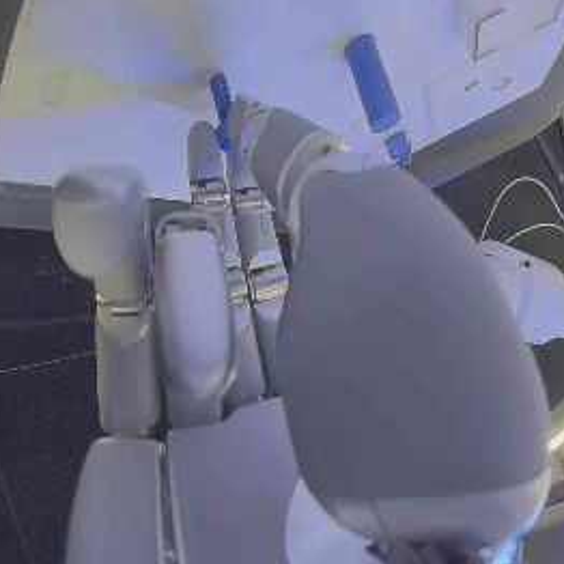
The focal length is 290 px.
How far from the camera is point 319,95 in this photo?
0.165 m

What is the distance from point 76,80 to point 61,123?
1.20 inches

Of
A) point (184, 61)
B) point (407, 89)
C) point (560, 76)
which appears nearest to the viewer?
point (184, 61)

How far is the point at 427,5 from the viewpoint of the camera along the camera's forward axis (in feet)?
0.363

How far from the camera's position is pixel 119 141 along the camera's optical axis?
154 millimetres

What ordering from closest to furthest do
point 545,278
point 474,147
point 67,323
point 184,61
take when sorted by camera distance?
point 184,61 → point 545,278 → point 474,147 → point 67,323

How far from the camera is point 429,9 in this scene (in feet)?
0.374

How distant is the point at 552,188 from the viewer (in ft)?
1.740

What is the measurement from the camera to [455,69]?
168mm

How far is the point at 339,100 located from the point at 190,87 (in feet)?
0.335

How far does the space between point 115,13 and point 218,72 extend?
0.055 metres

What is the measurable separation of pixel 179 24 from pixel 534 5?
191 millimetres

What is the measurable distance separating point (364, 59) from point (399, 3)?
0.111ft

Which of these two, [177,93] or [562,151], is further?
[562,151]

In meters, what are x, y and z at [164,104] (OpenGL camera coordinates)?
(-0.067, 0.075, -0.140)

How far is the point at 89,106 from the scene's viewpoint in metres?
0.121

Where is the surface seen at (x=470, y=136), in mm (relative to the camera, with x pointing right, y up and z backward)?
(294, 175, -363)

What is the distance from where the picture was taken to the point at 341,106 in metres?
0.184

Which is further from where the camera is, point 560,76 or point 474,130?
point 474,130

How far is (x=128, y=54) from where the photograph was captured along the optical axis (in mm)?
91

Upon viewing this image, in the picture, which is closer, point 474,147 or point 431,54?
point 431,54

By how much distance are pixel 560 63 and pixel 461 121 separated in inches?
5.64

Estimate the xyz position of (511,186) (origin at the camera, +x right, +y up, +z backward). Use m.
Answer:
(0.598, 0.181, -0.585)
